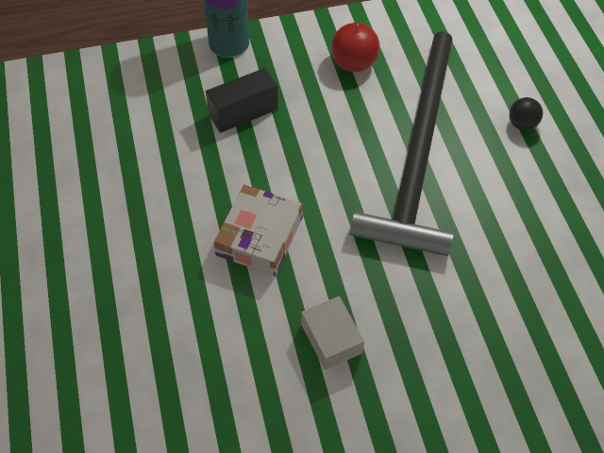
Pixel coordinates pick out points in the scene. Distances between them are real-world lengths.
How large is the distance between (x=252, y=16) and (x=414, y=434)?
35.01 inches

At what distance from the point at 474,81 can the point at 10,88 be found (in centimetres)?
58.6

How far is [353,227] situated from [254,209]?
110 mm

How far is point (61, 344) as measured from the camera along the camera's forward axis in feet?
2.69

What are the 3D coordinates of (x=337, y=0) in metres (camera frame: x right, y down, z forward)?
(0.064, -0.407, 1.442)

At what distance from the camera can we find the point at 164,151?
956 mm

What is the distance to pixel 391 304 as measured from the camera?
849 mm

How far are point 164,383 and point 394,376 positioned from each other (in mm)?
229

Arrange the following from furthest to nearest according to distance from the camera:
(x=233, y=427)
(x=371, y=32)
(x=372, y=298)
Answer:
1. (x=371, y=32)
2. (x=372, y=298)
3. (x=233, y=427)

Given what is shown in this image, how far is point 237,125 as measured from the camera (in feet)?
3.21

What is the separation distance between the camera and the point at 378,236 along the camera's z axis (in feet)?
2.87

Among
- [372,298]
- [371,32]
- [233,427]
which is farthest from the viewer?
[371,32]

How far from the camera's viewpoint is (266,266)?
85.5cm

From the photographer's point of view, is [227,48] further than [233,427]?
Yes

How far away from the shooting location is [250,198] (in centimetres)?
88.5

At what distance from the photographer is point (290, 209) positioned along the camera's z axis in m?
0.88

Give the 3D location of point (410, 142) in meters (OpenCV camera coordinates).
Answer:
(0.128, -0.099, 0.949)

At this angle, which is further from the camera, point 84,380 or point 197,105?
point 197,105

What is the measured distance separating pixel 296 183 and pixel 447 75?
0.26 meters

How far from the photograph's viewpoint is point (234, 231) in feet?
2.82

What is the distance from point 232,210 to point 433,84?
1.003ft

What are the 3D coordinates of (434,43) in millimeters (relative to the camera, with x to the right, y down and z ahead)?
(170, -235, 1029)
